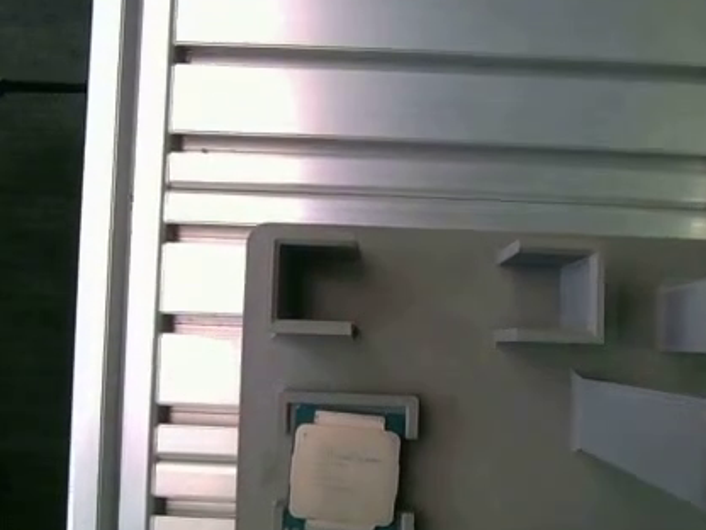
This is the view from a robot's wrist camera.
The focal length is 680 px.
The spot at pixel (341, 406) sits 28 cm from the camera.
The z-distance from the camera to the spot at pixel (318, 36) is 31 cm.
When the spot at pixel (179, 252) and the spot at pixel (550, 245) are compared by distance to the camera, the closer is the spot at pixel (550, 245).
